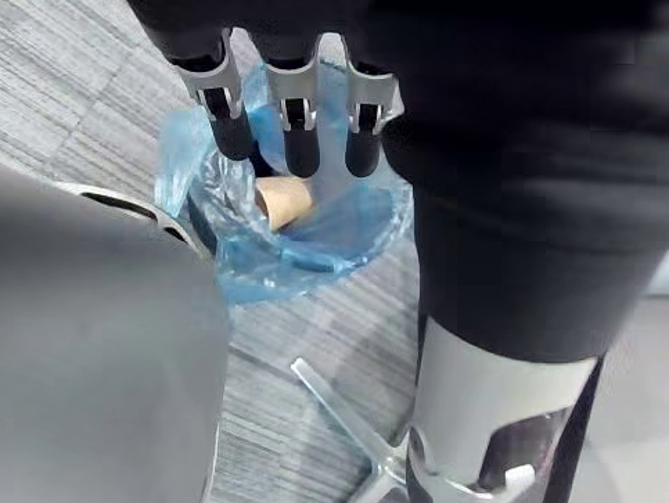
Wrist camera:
measured depth of the spot at pixel [557, 492] ... 881 mm
farther object (the spot at pixel [504, 313] | the spot at pixel [651, 329]) ... the spot at pixel [651, 329]
the spot at pixel [569, 502]/the spot at pixel [394, 322] closer to camera ... the spot at pixel [394, 322]
the spot at pixel [396, 162] depth (from camera) ... 70 mm
depth of the spot at pixel [312, 107] ... 144 mm
measured distance the spot at pixel [312, 107] to the spot at pixel [396, 162] ... 84 mm
